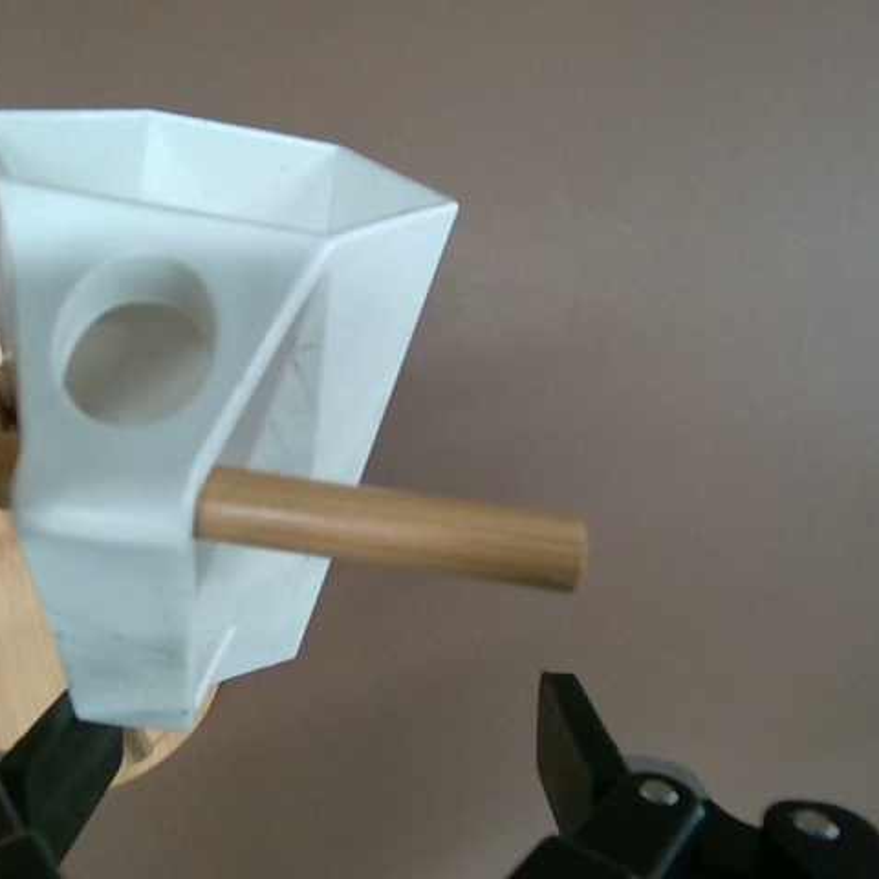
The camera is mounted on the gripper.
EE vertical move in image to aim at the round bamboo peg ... up
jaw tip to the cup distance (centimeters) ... 10
